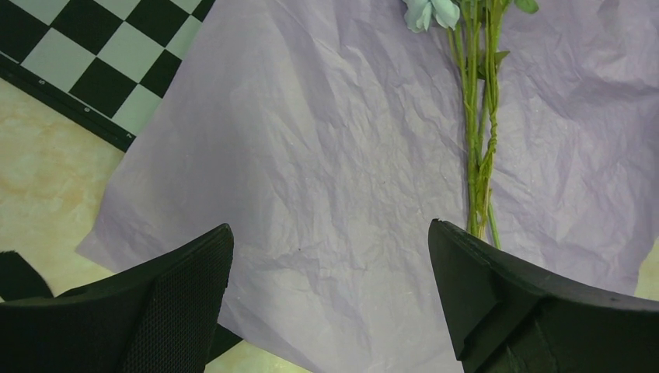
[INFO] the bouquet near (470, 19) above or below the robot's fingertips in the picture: above
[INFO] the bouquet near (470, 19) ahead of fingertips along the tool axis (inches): 10
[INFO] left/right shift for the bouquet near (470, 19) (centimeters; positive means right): 14
